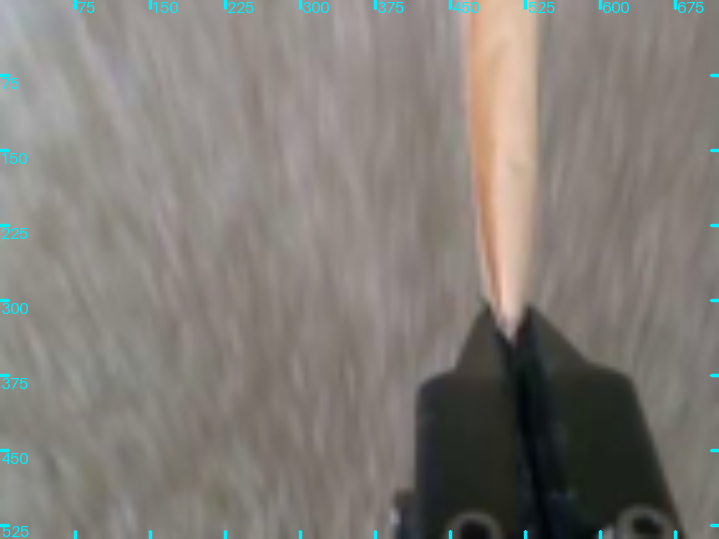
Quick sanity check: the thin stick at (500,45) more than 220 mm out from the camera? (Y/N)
N

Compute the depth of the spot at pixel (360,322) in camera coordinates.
about 153 mm

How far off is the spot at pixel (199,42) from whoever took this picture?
about 171 mm

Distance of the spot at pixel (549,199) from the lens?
about 150 mm

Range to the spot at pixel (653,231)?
about 145 mm

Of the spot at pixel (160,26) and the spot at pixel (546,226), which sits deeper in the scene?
the spot at pixel (160,26)

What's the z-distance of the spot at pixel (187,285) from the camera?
about 162 mm

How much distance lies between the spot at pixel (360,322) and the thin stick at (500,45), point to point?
about 50 mm

